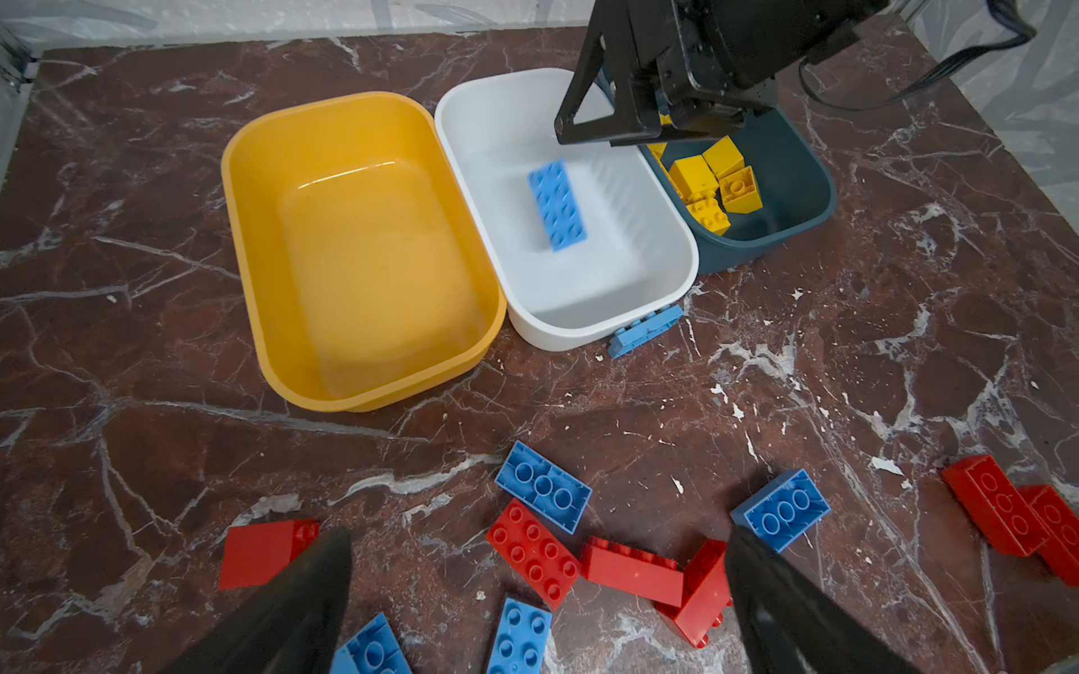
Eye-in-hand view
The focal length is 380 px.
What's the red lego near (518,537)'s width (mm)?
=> 31 mm
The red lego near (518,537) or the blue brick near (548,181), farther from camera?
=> the blue brick
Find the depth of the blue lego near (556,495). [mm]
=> 269 mm
